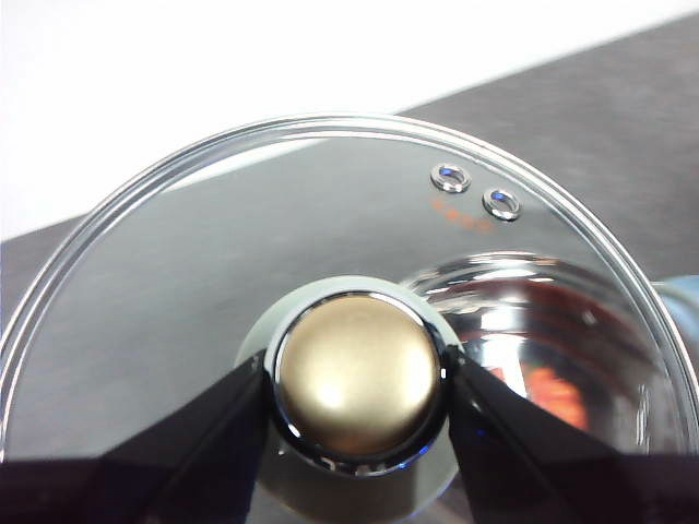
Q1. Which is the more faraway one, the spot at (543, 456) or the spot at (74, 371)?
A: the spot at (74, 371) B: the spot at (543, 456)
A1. A

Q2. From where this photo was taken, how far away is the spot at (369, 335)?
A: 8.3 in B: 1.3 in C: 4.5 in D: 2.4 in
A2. C

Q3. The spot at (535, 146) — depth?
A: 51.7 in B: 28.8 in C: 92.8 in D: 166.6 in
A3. B

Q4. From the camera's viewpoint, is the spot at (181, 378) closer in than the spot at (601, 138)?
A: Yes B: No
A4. A

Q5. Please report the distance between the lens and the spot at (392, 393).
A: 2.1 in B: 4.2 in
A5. B

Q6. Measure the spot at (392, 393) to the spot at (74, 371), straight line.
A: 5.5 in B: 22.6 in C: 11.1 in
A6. B

